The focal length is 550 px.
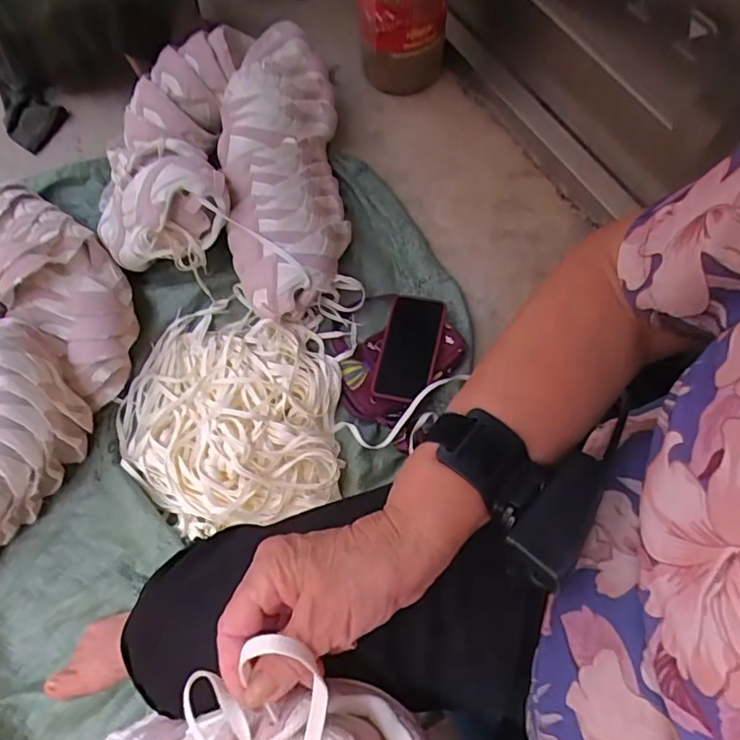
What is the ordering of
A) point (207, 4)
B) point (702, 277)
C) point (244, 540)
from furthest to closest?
point (207, 4) → point (244, 540) → point (702, 277)

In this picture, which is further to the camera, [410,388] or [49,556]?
[410,388]

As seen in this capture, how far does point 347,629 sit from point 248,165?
2.377ft

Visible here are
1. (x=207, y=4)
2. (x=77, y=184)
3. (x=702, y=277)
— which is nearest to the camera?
(x=702, y=277)

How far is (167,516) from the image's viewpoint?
745 mm

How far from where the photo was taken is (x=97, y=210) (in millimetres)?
936

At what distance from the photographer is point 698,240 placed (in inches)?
9.71

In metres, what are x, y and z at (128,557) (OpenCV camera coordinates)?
(-0.320, 0.249, 0.729)

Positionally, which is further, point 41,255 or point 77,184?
point 77,184

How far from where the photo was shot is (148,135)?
0.856m

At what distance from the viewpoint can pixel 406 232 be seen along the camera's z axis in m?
0.920

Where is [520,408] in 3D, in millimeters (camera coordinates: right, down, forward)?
(80, 20, 294)

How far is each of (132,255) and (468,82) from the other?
77.1 cm

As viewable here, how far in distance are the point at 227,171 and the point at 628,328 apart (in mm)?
699

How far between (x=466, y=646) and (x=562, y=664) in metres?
0.059

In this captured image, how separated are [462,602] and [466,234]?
75.3 cm

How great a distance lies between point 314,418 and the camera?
2.522 feet

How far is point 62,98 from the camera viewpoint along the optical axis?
1.045m

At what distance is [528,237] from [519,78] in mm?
355

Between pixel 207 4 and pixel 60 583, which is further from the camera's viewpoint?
pixel 207 4

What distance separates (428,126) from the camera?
3.434ft

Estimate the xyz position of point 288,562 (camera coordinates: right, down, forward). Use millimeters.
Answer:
(-39, 93, 266)

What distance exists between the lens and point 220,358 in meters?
0.796
